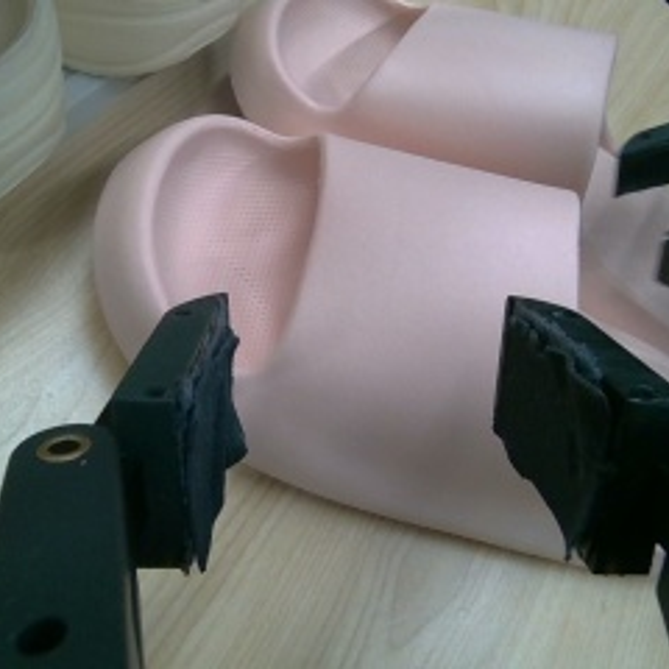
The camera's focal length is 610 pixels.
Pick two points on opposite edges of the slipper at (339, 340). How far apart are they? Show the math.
Real size ~ 10.5 cm
Endpoints: (305, 488), (384, 149)
Apparent size = sqrt((384 - 305)**2 + (488 - 149)**2) = 348 px
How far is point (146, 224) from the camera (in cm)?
16.8
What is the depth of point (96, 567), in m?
0.06
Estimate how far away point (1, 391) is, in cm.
17.4
